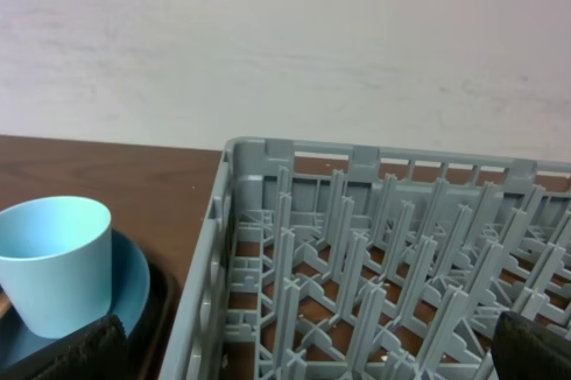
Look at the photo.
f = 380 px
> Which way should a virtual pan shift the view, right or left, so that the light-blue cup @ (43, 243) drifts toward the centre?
left
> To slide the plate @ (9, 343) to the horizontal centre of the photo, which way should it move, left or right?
right
